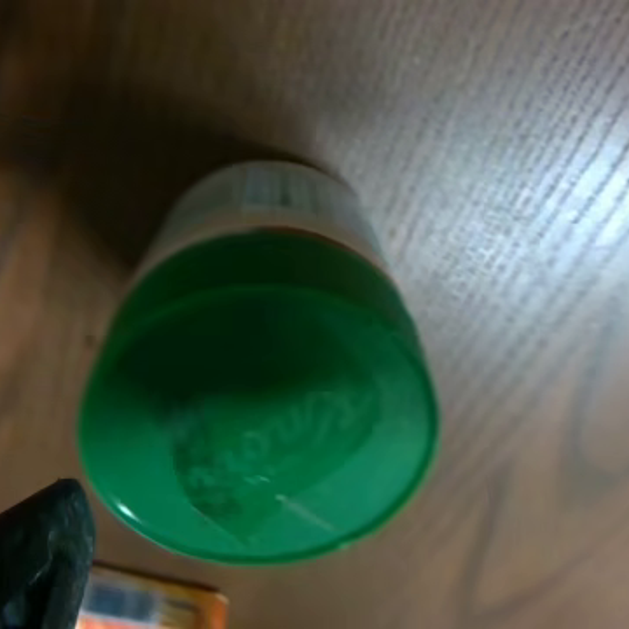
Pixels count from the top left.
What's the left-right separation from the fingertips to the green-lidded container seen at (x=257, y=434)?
left by 18 mm
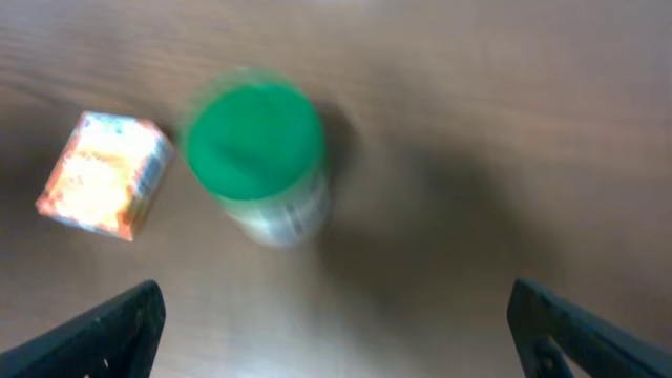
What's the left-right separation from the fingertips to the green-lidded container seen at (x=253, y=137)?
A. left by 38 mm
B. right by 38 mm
A
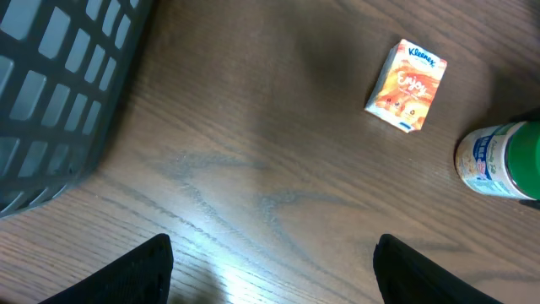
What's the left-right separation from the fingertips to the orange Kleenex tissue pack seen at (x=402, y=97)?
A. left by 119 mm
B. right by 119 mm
B
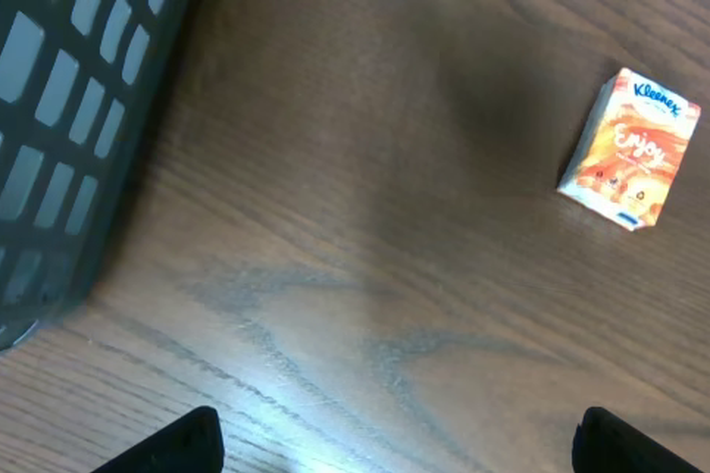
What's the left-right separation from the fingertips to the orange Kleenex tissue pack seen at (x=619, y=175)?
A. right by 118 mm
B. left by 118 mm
A
